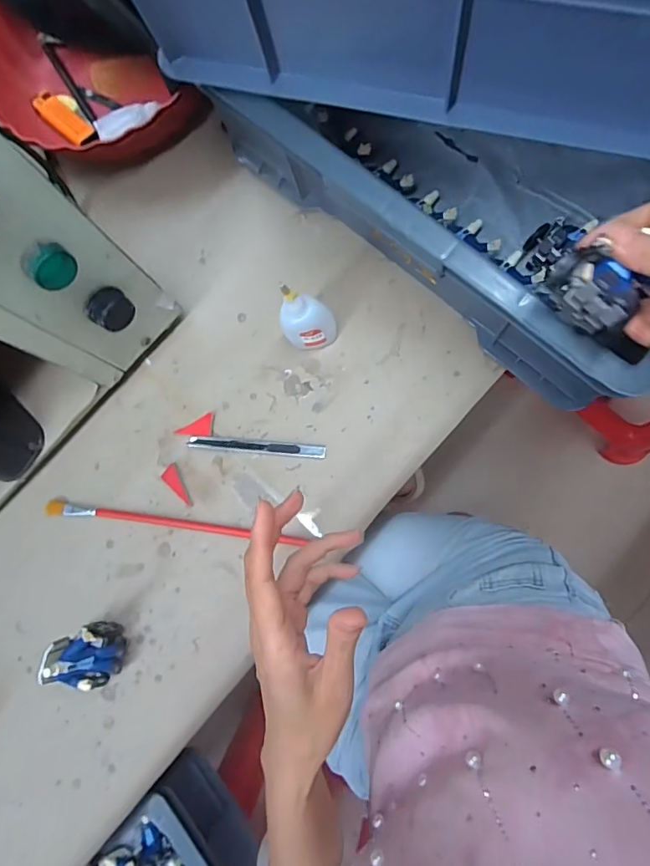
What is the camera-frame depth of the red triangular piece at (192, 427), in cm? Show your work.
Opposite edges: (176, 434), (214, 413)
Physical size across the view ≈ 4.0 cm
Apparent size = sqrt((214 - 176)^2 + (434 - 413)^2) = 43 px
Focal length ≈ 490 px
Depth = focal length * physical size / apparent size = 490 * 4.0 / 43 = 45.6 cm
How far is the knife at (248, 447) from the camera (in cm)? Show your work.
Opposite edges: (186, 441), (326, 452)
Physical size across the view ≈ 12.6 cm
Apparent size = sqrt((326 - 186)^2 + (452 - 441)^2) = 140 px
Depth = focal length * physical size / apparent size = 490 * 12.6 / 140 = 44.1 cm
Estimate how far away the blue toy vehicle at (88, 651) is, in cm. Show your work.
Opposite edges: (39, 683), (127, 638)
Physical size across the view ≈ 8.4 cm
Apparent size = sqrt((127 - 39)^2 + (683 - 638)^2) = 99 px
Depth = focal length * physical size / apparent size = 490 * 8.4 / 99 = 41.6 cm
